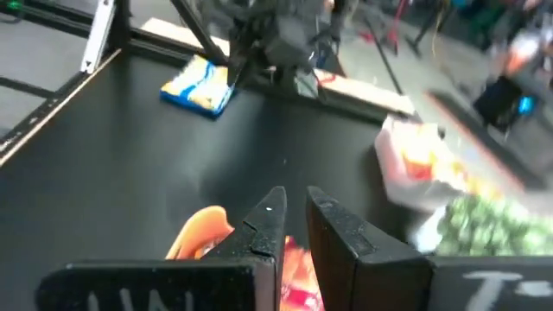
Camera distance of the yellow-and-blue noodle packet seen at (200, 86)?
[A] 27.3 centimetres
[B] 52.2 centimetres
[B] 52.2 centimetres
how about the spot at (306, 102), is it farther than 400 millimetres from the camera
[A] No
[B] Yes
[B] Yes
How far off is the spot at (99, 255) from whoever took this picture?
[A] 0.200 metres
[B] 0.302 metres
[B] 0.302 metres
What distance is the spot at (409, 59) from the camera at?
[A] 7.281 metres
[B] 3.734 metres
[B] 3.734 metres
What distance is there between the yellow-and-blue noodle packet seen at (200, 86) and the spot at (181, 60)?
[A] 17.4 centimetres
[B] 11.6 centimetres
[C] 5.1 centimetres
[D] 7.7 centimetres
[B] 11.6 centimetres
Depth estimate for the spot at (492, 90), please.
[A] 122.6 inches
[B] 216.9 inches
[A] 122.6 inches
